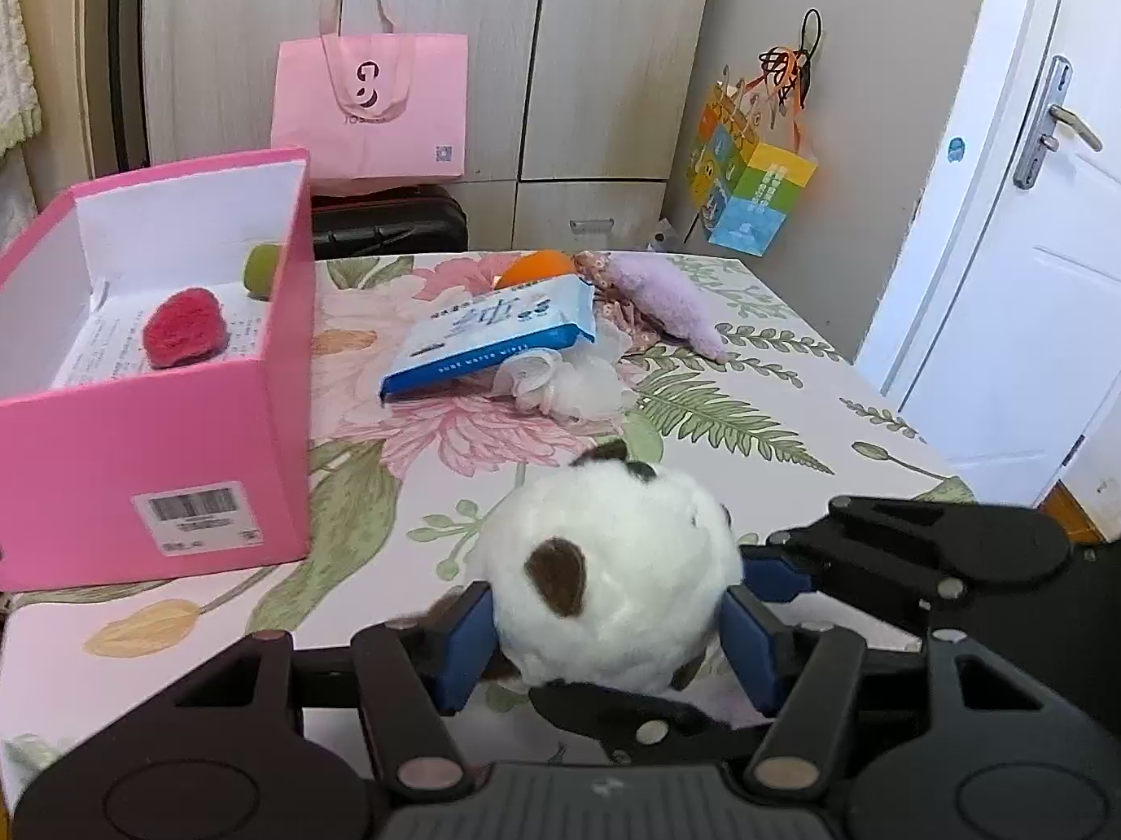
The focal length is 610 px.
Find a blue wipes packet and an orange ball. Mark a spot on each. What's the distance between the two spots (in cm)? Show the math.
Blue wipes packet: pixel (500, 336), depth ≈ 31.8 cm
Orange ball: pixel (539, 265), depth ≈ 37.9 cm
Gap in the image plane ≈ 6.1 cm
Depth gap = 37.9 − 31.8 = 6.1 cm
Distance = √(gap in the image plane² + depth gap²) = √(6.1² + 6.1²) = 8.6 cm
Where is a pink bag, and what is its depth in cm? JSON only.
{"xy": [370, 109], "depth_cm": 77.9}
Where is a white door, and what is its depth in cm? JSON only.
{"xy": [1061, 221], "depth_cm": 72.5}
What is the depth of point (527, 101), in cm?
98.7
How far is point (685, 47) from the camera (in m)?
1.016
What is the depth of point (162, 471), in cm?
18.3
